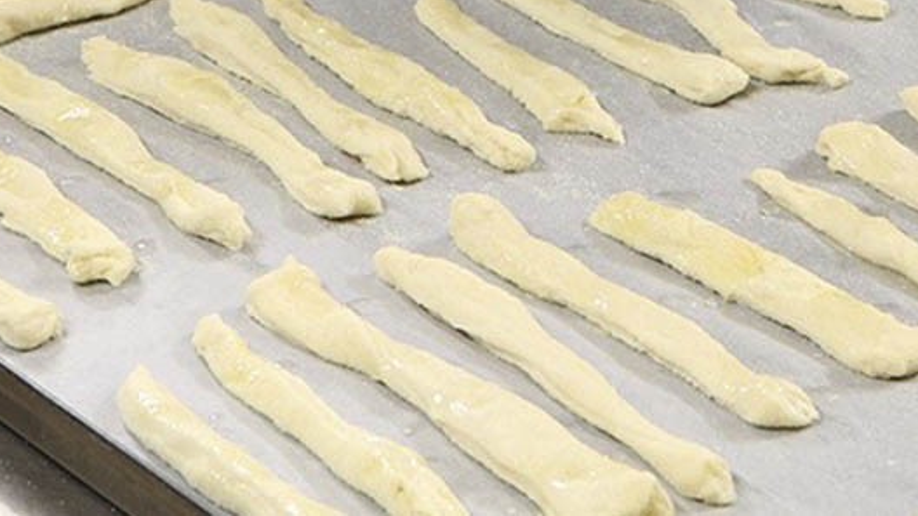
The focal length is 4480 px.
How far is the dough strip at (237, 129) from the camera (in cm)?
137.2
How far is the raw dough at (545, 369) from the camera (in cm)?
124.7
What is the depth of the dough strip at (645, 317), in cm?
126.7
